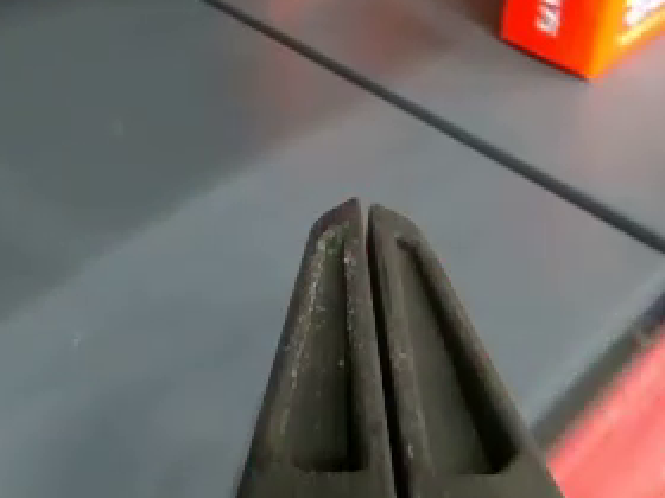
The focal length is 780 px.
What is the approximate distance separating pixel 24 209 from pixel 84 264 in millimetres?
33

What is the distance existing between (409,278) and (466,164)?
0.536 ft

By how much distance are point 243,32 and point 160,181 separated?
0.092 meters

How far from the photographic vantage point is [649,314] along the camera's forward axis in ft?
0.703

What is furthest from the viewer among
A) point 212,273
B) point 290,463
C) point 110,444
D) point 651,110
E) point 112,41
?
point 112,41

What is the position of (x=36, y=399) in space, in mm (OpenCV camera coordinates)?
(-74, 38, 194)

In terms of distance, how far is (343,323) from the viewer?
92 millimetres

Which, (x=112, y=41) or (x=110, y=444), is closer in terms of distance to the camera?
(x=110, y=444)

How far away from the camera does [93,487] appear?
6.99 inches

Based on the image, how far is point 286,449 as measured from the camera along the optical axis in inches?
3.03

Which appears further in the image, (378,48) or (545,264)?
(378,48)

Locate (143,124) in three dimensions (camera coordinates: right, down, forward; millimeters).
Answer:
(-66, -43, 275)

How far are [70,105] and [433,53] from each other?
134 mm

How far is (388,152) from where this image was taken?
0.261 meters

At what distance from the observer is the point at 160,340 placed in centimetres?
20.7

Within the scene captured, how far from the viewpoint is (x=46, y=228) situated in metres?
0.237

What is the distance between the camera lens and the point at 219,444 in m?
0.185

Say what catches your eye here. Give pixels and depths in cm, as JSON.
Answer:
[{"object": "grey shelf board", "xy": [86, 292], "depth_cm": 21.9}]
